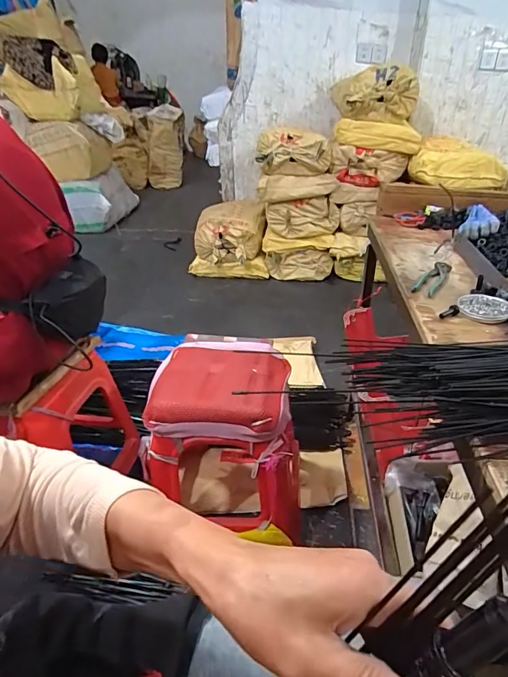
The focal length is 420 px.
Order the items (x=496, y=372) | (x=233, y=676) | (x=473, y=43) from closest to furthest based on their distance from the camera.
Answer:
(x=233, y=676), (x=496, y=372), (x=473, y=43)

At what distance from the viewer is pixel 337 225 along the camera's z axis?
7.248 ft

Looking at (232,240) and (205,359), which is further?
(232,240)

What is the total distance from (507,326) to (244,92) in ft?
7.341

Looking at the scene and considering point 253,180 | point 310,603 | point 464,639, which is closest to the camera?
point 464,639

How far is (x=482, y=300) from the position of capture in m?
0.686

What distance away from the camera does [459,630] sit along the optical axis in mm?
176

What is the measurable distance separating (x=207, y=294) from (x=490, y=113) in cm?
171.1

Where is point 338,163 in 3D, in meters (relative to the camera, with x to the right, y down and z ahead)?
(0.435, -0.865, 2.073)

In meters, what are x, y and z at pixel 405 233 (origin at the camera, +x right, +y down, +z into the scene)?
(0.383, -0.261, 1.009)

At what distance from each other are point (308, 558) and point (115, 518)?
0.142 m

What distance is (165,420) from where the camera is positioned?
2.970 ft

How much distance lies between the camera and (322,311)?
2.131 metres

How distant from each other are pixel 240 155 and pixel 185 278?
0.810 metres

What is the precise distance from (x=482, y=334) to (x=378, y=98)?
1.736 m

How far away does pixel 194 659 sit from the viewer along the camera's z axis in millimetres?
370

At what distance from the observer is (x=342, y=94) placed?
6.476 feet

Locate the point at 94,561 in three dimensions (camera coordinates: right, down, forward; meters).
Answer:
(-0.111, 0.162, 0.315)

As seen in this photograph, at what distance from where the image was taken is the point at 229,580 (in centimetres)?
22.5

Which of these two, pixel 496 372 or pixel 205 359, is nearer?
pixel 496 372

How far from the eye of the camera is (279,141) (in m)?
2.085

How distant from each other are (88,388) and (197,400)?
0.362 meters
